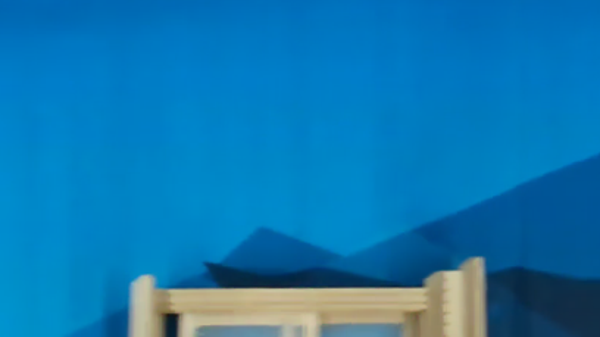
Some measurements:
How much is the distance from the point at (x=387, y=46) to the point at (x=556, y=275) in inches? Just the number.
5.1

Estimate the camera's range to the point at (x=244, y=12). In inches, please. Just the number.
11.9

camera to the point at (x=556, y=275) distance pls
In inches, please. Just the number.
11.9

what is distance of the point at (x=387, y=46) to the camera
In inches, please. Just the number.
12.0

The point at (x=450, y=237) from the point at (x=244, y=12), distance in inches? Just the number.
5.4

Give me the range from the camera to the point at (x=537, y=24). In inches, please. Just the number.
12.2

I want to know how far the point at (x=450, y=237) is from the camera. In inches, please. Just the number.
11.8

